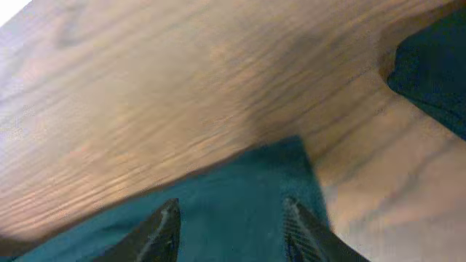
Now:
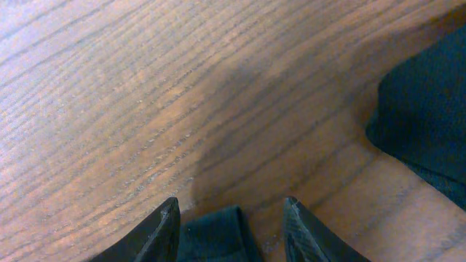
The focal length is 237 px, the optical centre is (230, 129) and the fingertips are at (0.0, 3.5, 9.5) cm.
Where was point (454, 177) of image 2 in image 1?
[444, 106]
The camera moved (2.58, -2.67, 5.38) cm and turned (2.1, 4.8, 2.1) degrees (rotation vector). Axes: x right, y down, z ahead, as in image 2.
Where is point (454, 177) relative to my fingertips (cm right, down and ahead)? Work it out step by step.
Match in image 1: (444, 106)
Lens distortion: small
Corrected for the turn = (444, 106) rotated by (-2.1, -4.8, -2.1) degrees = (409, 109)
Parallax in y = 109 - 177 = -68 px
Pixels from centre = 109 - 129 = -20 px
Depth = (focal length * move down - pixels from centre * move ahead) / parallax = (237 * (-2.67) - (-20) * 5.38) / (-68) = (-632.79 - (-107.6)) / (-68) = -525.19 / (-68) = 7.7 cm
Right of the camera = (x - centre x) * depth / focal length = (454 - 230) * 7.7 / 237 = 7.3 cm
Down from the camera = (y - centre y) * depth / focal length = (177 - 129) * 7.7 / 237 = 1.6 cm
Offset = (right, down, depth) - fingertips = (7.3, 1.6, 7.7) - (0.0, 3.5, 9.5) = (7.3, -1.9, -1.8) cm
Is that point where the fingertips would close? no
